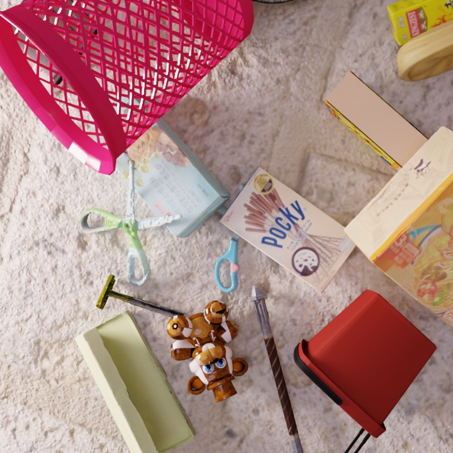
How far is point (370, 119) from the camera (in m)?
0.62
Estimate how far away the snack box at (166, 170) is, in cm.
69.5
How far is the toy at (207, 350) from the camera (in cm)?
69.9
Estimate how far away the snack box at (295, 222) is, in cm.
68.9
